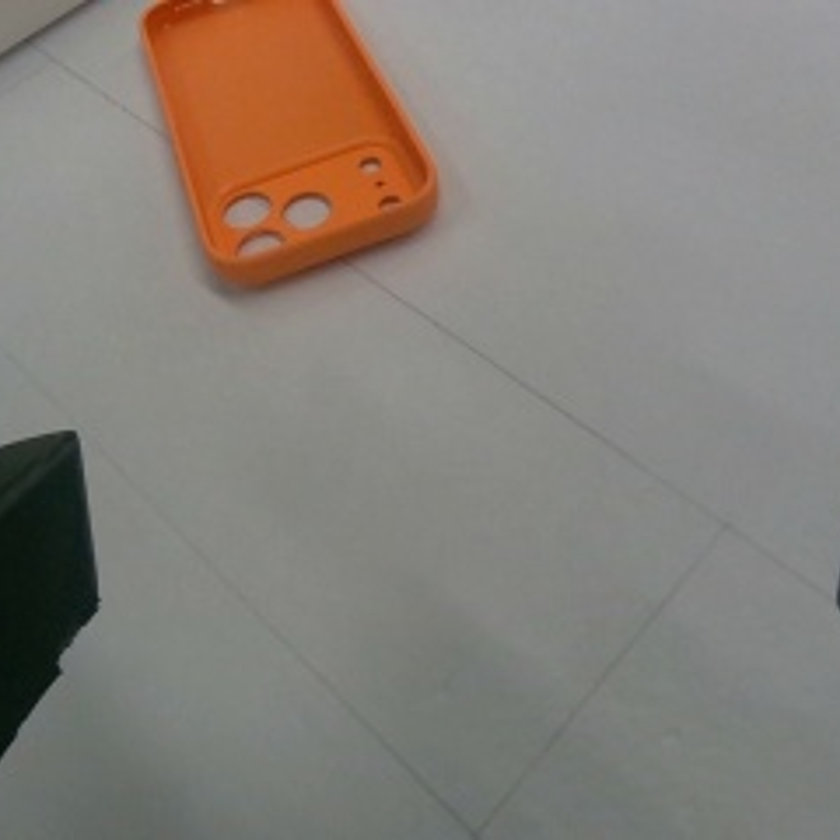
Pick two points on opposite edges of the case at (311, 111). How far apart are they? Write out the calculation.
True size ≈ 7.7 cm
Edges: (176, 154), (386, 88)
Size in pixels = √((386 − 176)² + (154 − 88)²) = 220 px
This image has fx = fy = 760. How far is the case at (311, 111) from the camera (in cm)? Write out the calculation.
Depth = focal length × true size / size in pixels = 760 × 7.7 / 220 = 26.6 cm
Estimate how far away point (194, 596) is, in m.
0.192
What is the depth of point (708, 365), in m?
0.205
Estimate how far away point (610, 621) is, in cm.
17.6
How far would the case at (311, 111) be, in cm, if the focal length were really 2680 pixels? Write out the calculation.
Depth = focal length × true size / size in pixels = 2680 × 7.7 / 220 = 93.8 cm
